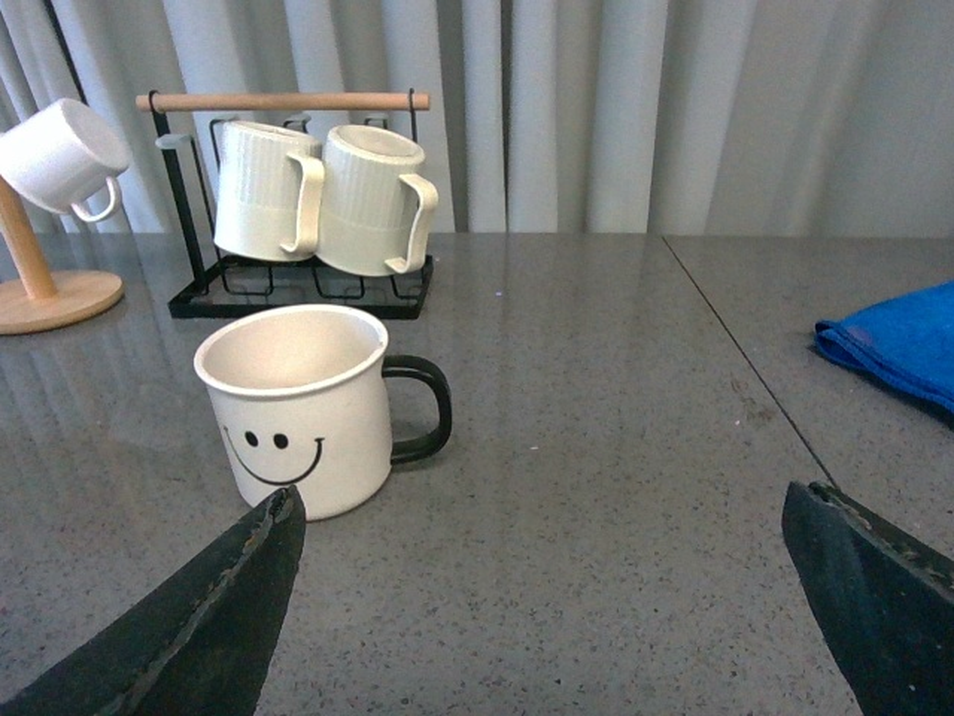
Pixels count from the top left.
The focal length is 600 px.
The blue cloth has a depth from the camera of 0.417 m.
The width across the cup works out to 0.106 m.
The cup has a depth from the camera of 0.263 m.
